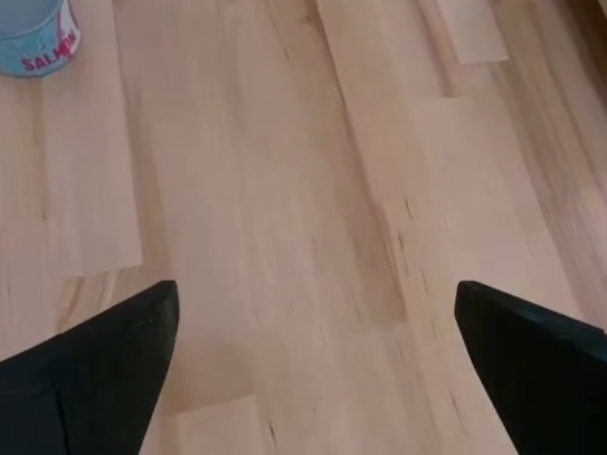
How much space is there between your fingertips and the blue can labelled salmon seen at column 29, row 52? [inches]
9.2 in

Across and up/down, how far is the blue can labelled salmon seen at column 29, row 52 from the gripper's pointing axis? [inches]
left 6.2 in / up 2.5 in

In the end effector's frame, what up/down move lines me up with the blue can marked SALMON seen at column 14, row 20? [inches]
up 3.2 in

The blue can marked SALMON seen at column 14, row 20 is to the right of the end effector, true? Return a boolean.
false

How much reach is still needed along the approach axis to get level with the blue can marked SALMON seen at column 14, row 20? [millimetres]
162 mm

